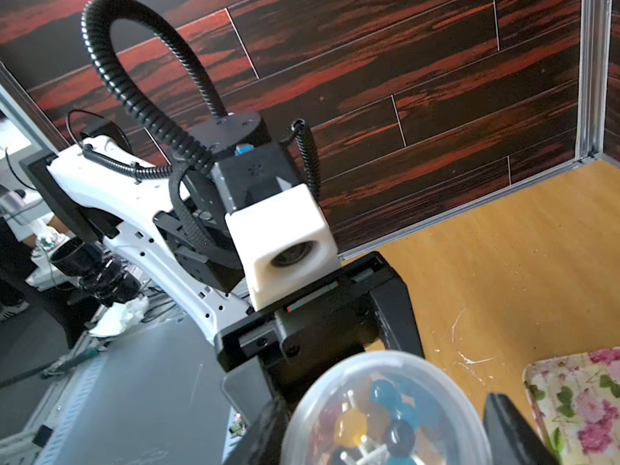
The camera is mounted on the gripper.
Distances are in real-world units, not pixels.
<question>From pixel (77,449), how far is pixel (144,292)? No need to be exact. Reply in plain English.</question>
<answer>The actual distance between pixel (77,449) and pixel (144,292) is close to 0.38 m.</answer>
<question>From pixel (109,353), how far is pixel (387,452)? No need to be exact. Reply in plain English.</question>
<answer>The actual distance between pixel (109,353) and pixel (387,452) is close to 0.95 m.</answer>
<question>From pixel (390,323), how far is pixel (51,286)? No need to be exact. Reply in plain English.</question>
<answer>The actual distance between pixel (390,323) and pixel (51,286) is close to 1.51 m.</answer>
<question>Which one is closer to the lens, pixel (144,292) or pixel (387,452), in this image? Reply in plain English.</question>
<answer>Of pixel (144,292) and pixel (387,452), the shallower in depth is pixel (387,452).</answer>
<question>Of the two, pixel (109,353) and pixel (51,286), which one is farther back? Reply in plain English.</question>
<answer>For pixel (109,353) versus pixel (51,286), the deeper object is pixel (51,286).</answer>
<question>How far from the camera would you say pixel (537,417) is? No need to be exact. Reply in plain English.</question>
<answer>The depth of pixel (537,417) is 0.39 m.</answer>
<question>which one closer to camera, pixel (390,323) or pixel (77,449)? Reply in plain English.</question>
<answer>Out of pixel (390,323) and pixel (77,449), closest to the camera is pixel (390,323).</answer>
